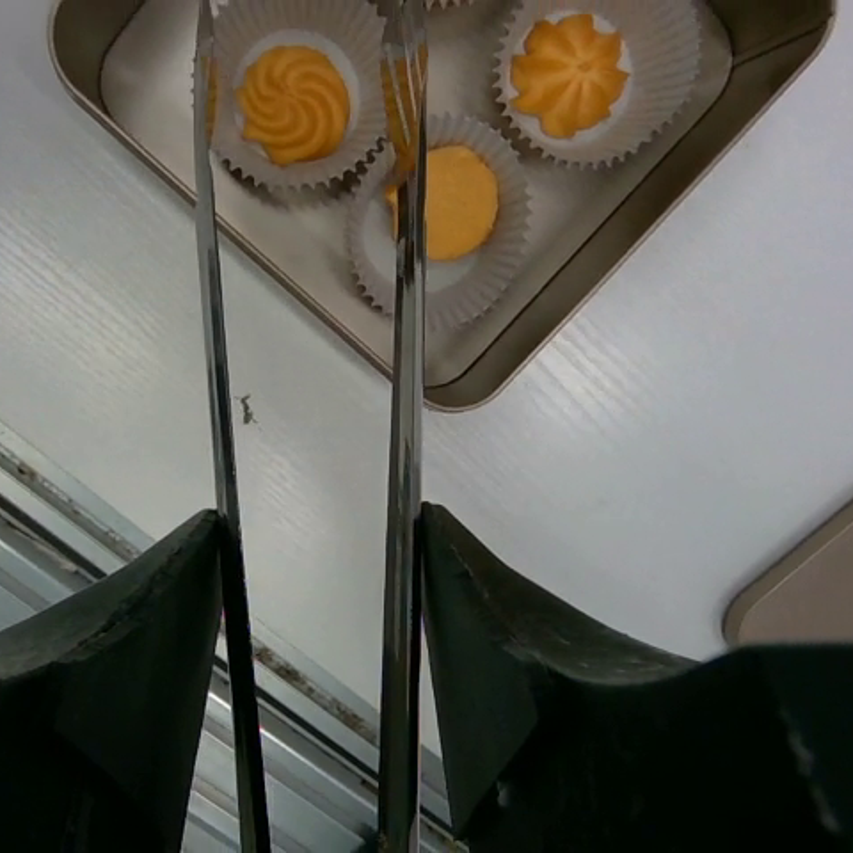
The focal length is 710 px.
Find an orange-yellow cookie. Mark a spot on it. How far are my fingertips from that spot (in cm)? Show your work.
Where the fingertips would meet: at (321, 522), depth ≈ 14.9 cm
Orange-yellow cookie: at (569, 80), depth ≈ 25.6 cm
Forward = object depth - fingertip depth = 25.6 - 14.9 = 10.7 cm
Right of the fingertips ≈ 8.7 cm
Down from the fingertips ≈ -14.8 cm
Total distance = √(forward² + right² + down²) = √(10.7² + 8.7² + (-14.8)²) = 20.2 cm
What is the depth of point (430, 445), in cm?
30.1
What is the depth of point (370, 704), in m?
0.330
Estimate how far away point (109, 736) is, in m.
0.076
